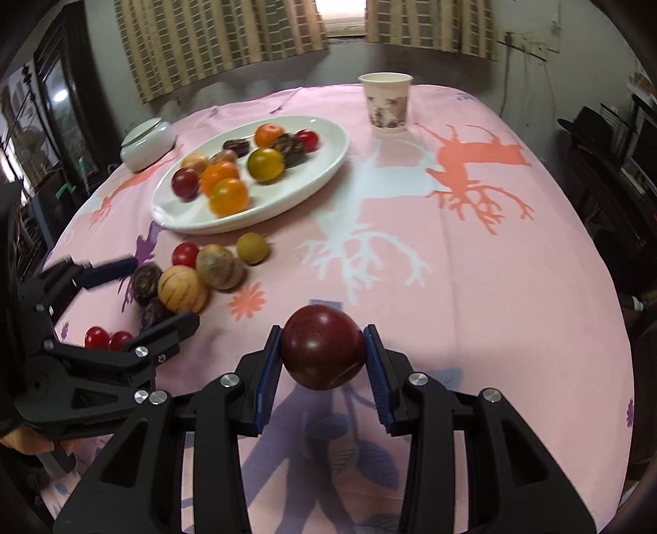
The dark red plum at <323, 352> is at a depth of 95 mm.
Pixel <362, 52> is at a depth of 690 mm.
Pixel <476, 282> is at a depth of 159 mm.
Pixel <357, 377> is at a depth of 142 mm.
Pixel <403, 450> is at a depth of 110 mm.
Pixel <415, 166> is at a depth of 251 mm.
